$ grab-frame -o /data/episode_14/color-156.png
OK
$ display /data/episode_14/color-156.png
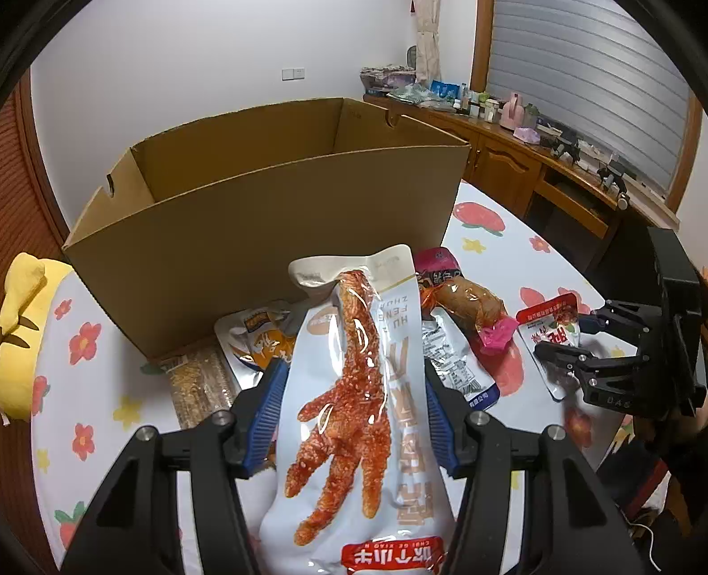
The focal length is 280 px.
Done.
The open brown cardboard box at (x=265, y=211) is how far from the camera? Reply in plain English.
Maybe 152 millimetres.
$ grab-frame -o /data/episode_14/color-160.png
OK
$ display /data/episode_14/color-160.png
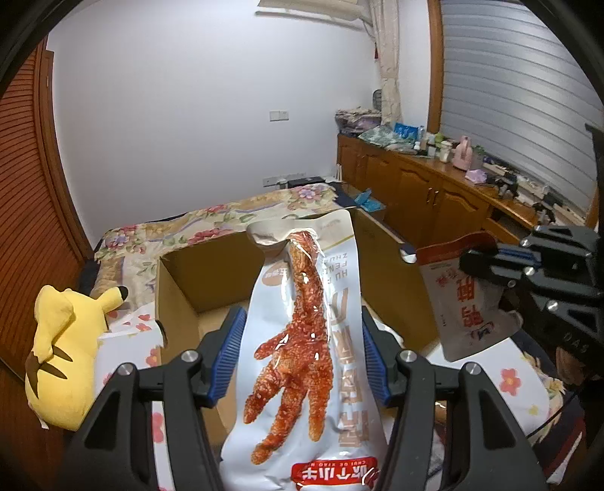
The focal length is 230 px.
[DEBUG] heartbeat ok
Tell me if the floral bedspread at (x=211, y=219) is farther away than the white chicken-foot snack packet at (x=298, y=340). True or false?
True.
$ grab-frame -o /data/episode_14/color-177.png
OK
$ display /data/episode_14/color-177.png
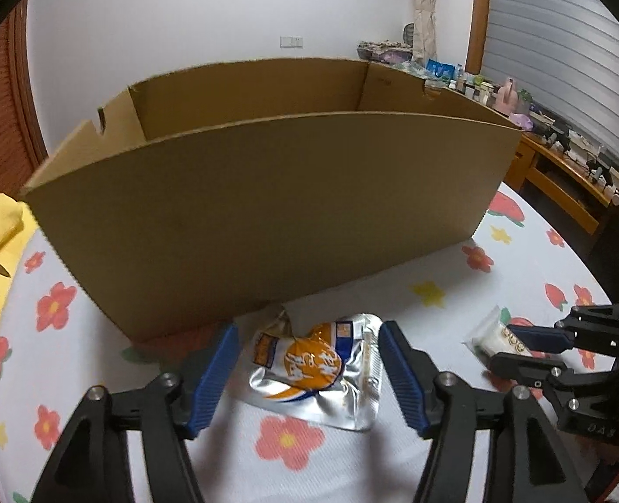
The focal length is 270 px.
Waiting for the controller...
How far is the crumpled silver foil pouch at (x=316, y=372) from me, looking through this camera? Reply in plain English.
Roughly 135 millimetres from the viewpoint.
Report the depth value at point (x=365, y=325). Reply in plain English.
It's 154 millimetres away.
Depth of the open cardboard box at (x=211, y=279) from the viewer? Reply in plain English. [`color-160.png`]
Approximately 320 millimetres.
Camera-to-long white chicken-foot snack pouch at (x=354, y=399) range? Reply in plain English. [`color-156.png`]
Approximately 105 millimetres.
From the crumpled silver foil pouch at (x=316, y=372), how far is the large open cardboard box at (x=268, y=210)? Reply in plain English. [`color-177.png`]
Close to 88 millimetres.
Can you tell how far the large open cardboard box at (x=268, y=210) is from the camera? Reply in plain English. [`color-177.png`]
Approximately 114 millimetres.
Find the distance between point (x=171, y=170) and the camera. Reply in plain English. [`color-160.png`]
Roughly 1611 millimetres from the viewpoint.
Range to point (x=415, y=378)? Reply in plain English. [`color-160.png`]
I'd estimate 65 millimetres.
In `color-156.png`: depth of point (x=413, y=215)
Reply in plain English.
The depth is 225 millimetres.
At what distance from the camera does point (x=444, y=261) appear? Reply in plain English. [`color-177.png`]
About 213 millimetres.
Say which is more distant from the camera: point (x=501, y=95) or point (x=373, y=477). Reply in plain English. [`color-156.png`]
Looks like point (x=501, y=95).
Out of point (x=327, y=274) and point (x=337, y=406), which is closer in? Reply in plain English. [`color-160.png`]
The nearer one is point (x=337, y=406).
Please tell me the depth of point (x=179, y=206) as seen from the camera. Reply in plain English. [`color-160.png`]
Around 1819 millimetres.
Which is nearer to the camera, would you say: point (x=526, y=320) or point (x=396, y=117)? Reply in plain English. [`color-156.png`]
That would be point (x=526, y=320).
